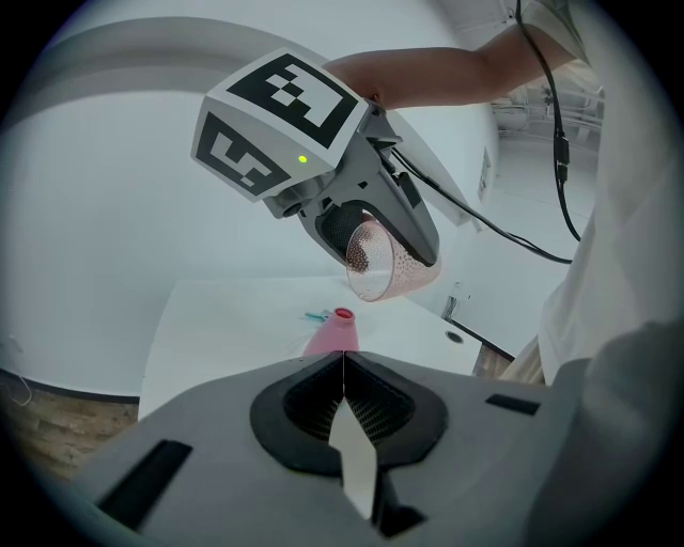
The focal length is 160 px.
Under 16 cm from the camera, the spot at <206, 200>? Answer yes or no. No.
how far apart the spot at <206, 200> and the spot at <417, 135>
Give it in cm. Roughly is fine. 85 cm.
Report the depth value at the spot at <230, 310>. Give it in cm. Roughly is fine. 33 cm.
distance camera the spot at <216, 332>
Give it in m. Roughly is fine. 0.26 m.
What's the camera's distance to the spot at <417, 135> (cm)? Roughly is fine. 55 cm.
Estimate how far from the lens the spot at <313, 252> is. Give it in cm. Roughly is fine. 65 cm.
